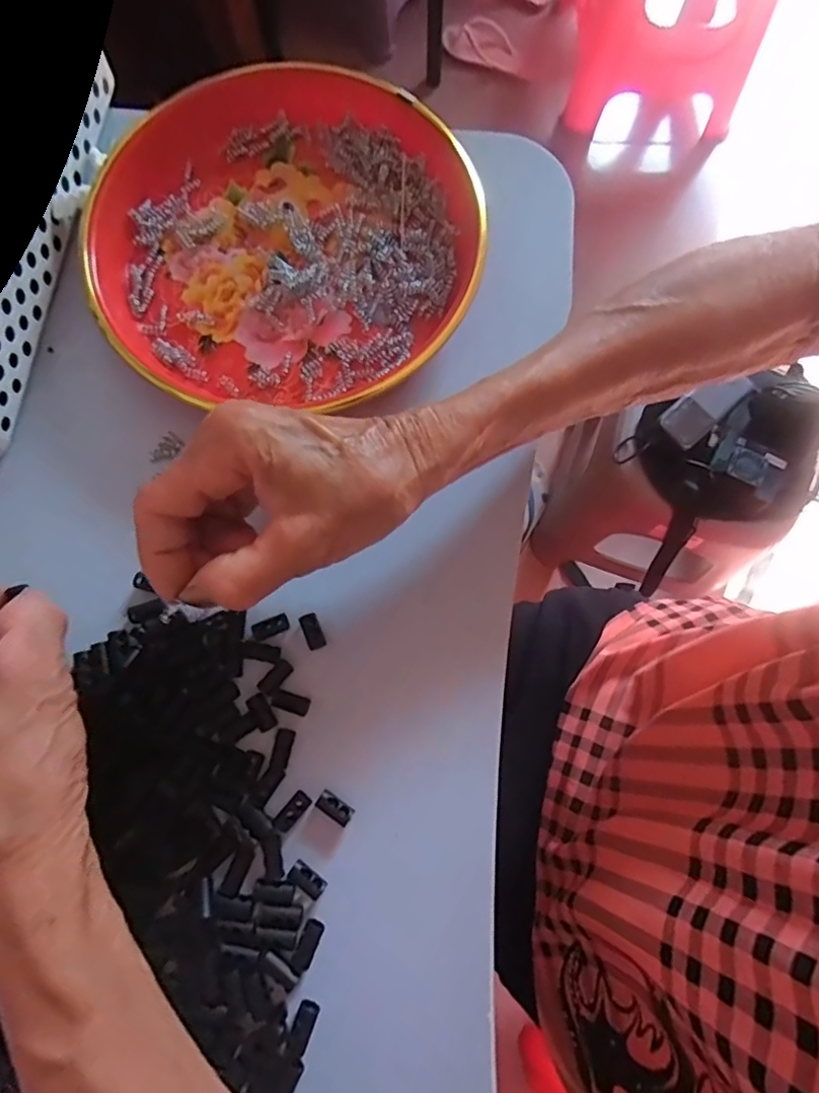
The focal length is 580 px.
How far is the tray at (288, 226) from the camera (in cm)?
33.3
